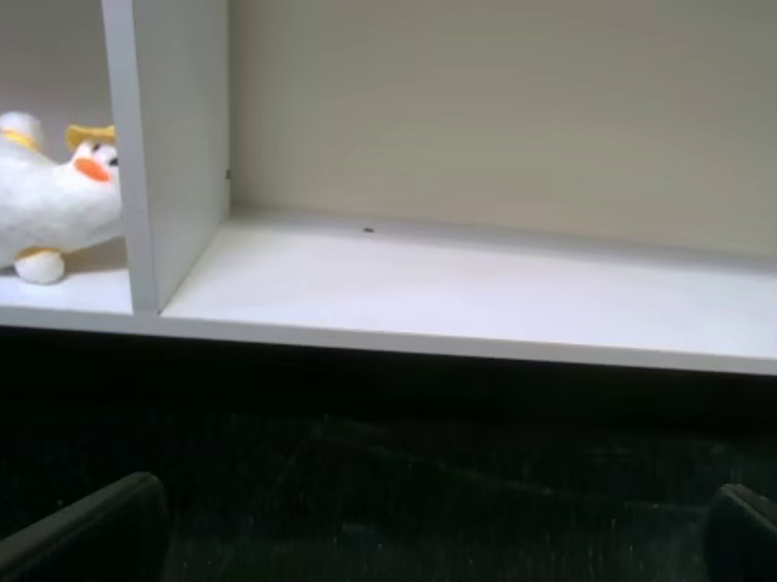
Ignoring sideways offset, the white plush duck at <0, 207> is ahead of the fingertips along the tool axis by 206 mm.
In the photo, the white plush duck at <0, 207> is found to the left of the gripper.
